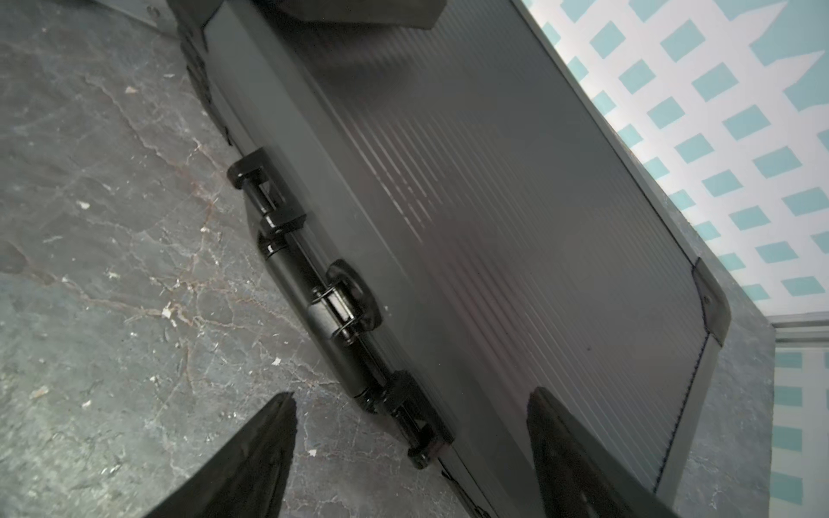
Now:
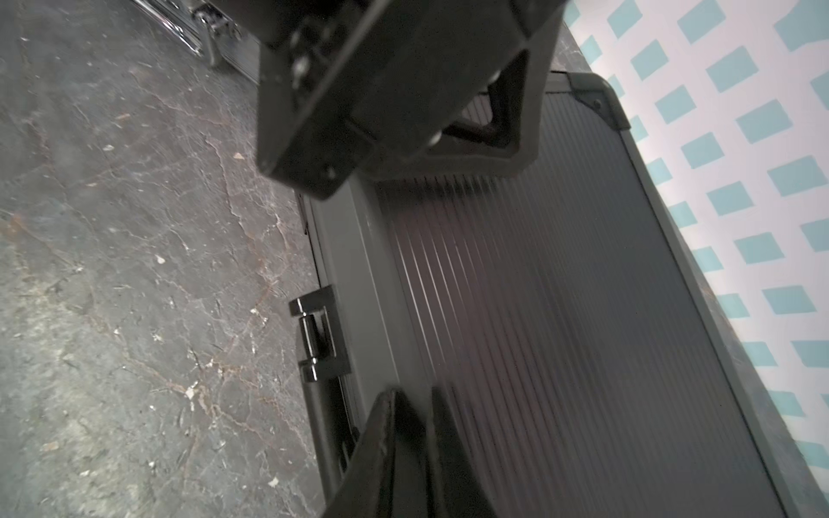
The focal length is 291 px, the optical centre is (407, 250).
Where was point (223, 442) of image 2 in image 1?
[216, 343]
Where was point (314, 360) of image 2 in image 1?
[267, 216]
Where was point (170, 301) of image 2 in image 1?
[112, 240]
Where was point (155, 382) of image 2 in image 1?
[127, 312]
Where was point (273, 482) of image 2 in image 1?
[276, 361]
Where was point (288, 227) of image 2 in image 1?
[211, 147]
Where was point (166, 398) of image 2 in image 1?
[144, 323]
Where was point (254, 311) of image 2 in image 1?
[204, 229]
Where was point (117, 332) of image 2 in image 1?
[65, 279]
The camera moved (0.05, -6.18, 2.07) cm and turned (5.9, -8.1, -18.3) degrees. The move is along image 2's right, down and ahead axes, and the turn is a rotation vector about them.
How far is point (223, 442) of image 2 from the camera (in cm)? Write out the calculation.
Same point in image 1: (216, 343)
Lens distortion: small, but non-square pixels can throw off triangulation
Estimated depth ~ 15.5 cm
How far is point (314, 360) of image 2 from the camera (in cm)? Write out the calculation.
Same point in image 1: (267, 216)
Lens distortion: small
Corrected for the turn = (267, 216) rotated by (-5.9, 8.1, 18.3) degrees = (327, 213)
Parallax in y = 213 - 360 = -147 px
Pixels from centre = 213 - 250 = -37 px
Depth = (focal length * move down - pixels from centre * move ahead) / parallax = (291 * (-6.18) - (-37) * 2.07) / (-147) = (-1798.38 - (-76.59)) / (-147) = -1721.79 / (-147) = 11.7 cm
